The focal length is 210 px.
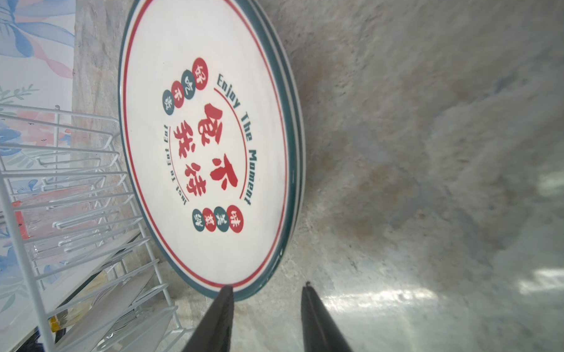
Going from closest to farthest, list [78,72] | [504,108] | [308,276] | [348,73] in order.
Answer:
[504,108], [348,73], [308,276], [78,72]

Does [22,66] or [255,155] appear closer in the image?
[255,155]

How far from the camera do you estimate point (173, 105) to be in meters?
0.153

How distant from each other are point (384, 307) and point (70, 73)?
607 millimetres

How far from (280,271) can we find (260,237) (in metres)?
0.045

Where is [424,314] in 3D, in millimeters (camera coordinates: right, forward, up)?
(64, 99, -59)

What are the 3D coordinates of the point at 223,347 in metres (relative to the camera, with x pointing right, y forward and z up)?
(-0.021, 0.074, -0.058)

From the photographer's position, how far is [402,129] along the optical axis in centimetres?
9.1

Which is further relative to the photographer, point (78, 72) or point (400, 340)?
point (78, 72)

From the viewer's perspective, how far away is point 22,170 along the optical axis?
0.508 m

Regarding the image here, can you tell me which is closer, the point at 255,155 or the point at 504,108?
the point at 504,108

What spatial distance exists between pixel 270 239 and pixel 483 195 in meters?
0.088

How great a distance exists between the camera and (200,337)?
0.063 meters

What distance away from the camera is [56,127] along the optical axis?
0.411 meters

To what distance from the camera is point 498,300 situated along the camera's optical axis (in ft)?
0.276

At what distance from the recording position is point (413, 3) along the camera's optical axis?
82 millimetres

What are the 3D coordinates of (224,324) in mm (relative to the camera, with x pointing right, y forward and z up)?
(-21, 73, -49)

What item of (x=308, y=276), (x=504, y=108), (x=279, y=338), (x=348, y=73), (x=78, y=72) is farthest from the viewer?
(x=78, y=72)

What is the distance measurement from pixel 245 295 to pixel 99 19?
1.134ft

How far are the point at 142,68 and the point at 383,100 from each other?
0.573 ft

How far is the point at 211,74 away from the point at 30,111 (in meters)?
0.570

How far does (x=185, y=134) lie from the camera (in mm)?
152

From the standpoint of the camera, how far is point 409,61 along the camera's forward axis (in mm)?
85
